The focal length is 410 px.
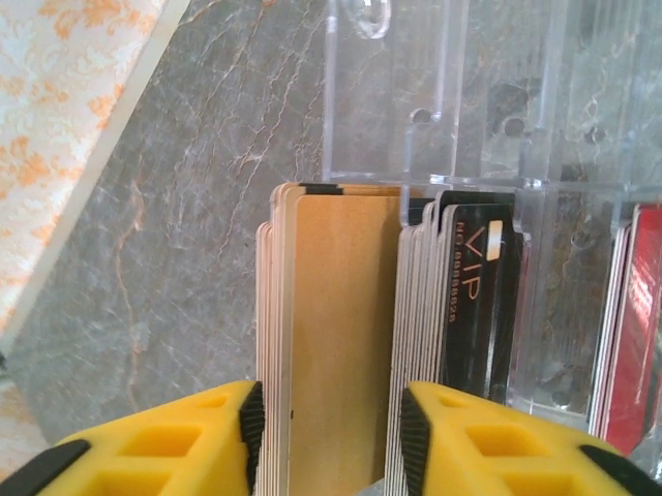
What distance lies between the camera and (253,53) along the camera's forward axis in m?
0.230

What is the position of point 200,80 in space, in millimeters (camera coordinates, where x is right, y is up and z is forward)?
(-78, 105, 251)

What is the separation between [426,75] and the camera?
0.187m

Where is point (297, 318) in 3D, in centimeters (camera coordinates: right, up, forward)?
(-0.7, -1.6, 9.5)

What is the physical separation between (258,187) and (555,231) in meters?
0.156

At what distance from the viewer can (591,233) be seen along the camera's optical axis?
16.3 cm

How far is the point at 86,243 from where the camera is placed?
328mm

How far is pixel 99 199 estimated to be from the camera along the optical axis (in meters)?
0.313

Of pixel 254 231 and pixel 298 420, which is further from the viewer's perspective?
pixel 254 231

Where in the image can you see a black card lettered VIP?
(471, 300)

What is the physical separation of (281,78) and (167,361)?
21.2 cm

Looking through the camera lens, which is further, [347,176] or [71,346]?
[71,346]

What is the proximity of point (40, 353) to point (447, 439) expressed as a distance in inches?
17.16

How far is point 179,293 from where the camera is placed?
282mm

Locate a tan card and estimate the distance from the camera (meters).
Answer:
[341, 341], 0.102 meters

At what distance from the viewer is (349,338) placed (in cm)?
10.3

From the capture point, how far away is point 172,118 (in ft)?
0.873

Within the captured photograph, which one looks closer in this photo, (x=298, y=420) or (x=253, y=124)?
(x=298, y=420)

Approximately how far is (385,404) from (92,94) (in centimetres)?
30.4
